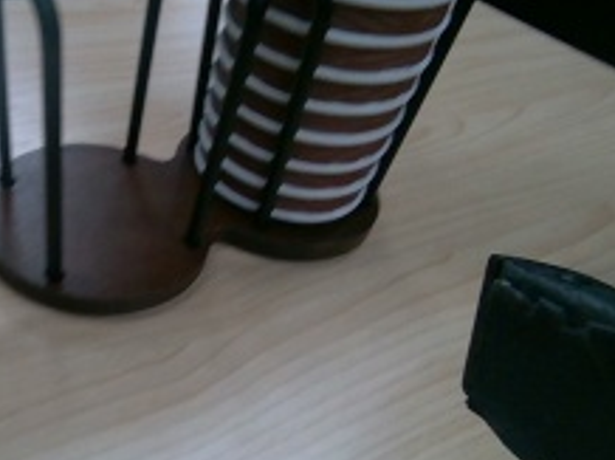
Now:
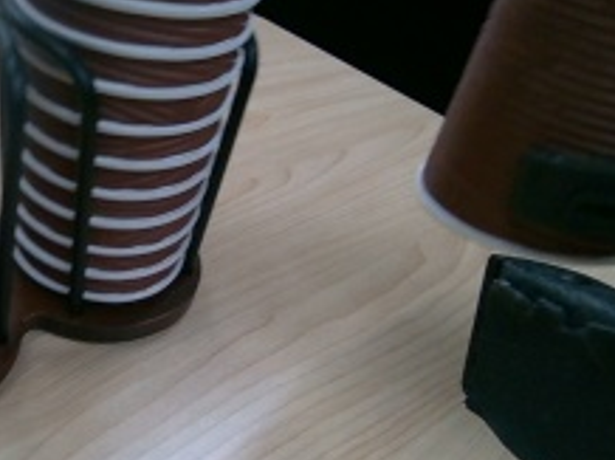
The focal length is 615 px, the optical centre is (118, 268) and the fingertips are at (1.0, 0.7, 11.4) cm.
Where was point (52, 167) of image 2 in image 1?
[266, 80]
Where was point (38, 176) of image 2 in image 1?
[248, 89]
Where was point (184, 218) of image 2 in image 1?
[381, 141]
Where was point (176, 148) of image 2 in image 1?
[393, 62]
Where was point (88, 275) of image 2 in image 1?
[281, 191]
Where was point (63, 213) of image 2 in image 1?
[268, 126]
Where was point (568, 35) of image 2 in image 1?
out of view
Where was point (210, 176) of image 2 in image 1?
[408, 103]
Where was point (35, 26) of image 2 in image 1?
out of view
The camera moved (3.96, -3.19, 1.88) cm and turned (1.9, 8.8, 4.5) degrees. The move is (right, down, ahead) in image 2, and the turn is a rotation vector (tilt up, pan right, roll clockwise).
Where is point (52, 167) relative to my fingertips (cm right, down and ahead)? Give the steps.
Match in image 1: (266, 80)
Lens distortion: small
Corrected for the turn = (266, 80) rotated by (-1.9, -8.8, -4.5) degrees = (154, 99)
Shift in x = 154 − 52 = 102 px
Pixels from centre = 154 − 118 = 36 px
Depth = (focal length × move right − pixels from centre × move ahead) ÷ shift = (615 × 3.96 − 36 × 1.88) ÷ 102 = (2435.4 − 67.68) ÷ 102 = 2367.72 ÷ 102 = 23.2 cm
Right of the camera = (x − centre x) × depth ÷ focal length = (52 − 118) × 23.2 ÷ 615 = -2.5 cm
Down from the camera = (y − centre y) × depth ÷ focal length = (167 − 268) × 23.2 ÷ 615 = -3.8 cm
From the fingertips = (right, down, depth) − fingertips = (-2.5, -3.8, 23.2) − (1.0, 0.7, 11.4) = (-3.5, -4.5, 11.8) cm
Between the fingers? no
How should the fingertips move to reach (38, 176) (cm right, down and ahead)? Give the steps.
Match in image 1: (248, 89)
Lens distortion: small
Corrected for the turn = (248, 89) rotated by (-1.9, -8.8, -4.5) degrees = (138, 108)
Shift in x = 138 − 38 = 100 px
Pixels from centre = 138 − 118 = 20 px
Depth = (focal length × move right − pixels from centre × move ahead) ÷ shift = (615 × 3.96 − 20 × 1.88) ÷ 100 = (2435.4 − 37.6) ÷ 100 = 2397.8 ÷ 100 = 24.0 cm
Right of the camera = (x − centre x) × depth ÷ focal length = (38 − 118) × 24.0 ÷ 615 = -3.1 cm
Down from the camera = (y − centre y) × depth ÷ focal length = (176 − 268) × 24.0 ÷ 615 = -3.6 cm
From the fingertips = (right, down, depth) − fingertips = (-3.1, -3.6, 24.0) − (1.0, 0.7, 11.4) = (-4.1, -4.3, 12.6) cm
Between the fingers? no
